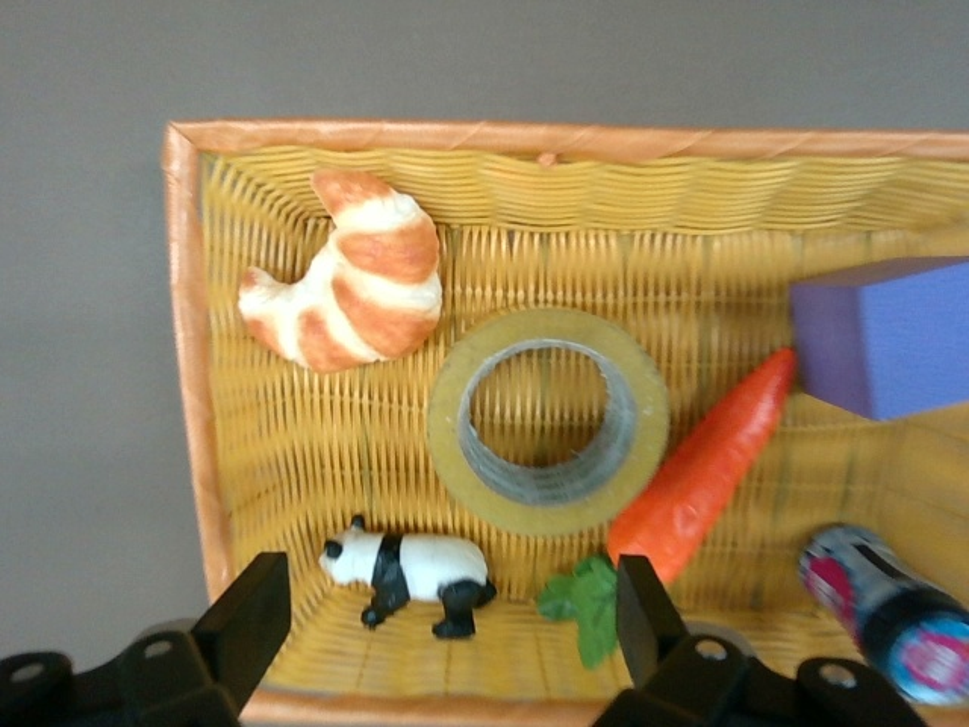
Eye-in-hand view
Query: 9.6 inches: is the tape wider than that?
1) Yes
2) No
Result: 2
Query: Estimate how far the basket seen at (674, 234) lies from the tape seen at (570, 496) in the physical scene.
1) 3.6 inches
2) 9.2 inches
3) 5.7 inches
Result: 3
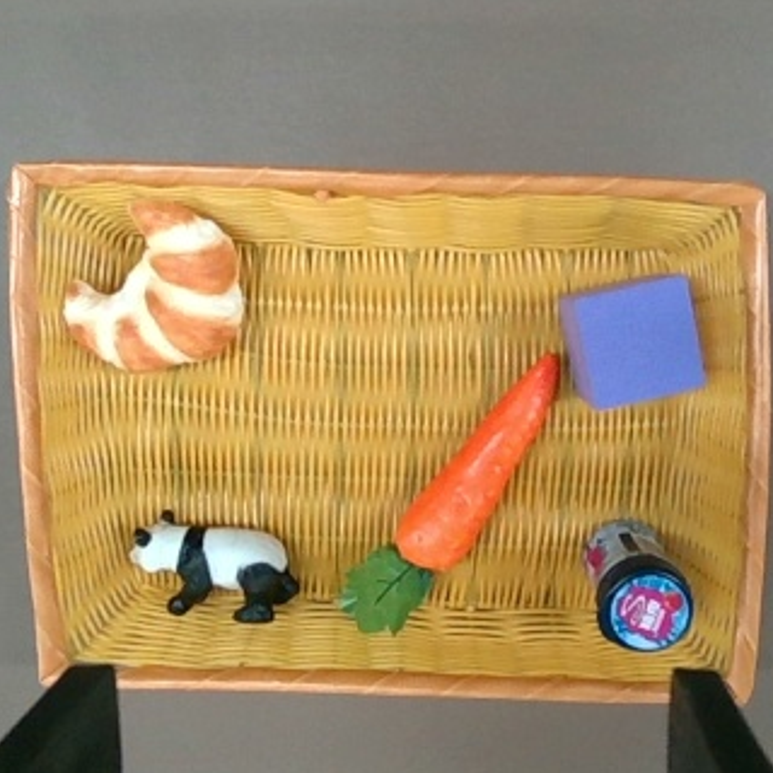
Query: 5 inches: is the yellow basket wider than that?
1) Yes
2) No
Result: 1
